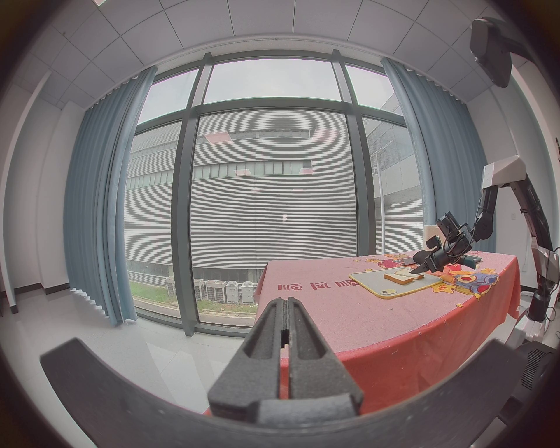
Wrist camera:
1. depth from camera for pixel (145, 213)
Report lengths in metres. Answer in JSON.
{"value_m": 1.120}
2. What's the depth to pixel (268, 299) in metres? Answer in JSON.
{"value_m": 0.334}
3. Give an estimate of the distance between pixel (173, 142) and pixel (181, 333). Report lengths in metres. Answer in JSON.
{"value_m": 1.684}
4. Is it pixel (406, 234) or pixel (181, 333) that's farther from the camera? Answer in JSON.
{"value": "pixel (406, 234)"}
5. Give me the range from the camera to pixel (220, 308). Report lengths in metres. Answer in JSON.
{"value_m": 1.168}
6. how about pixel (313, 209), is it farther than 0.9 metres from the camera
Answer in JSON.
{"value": true}
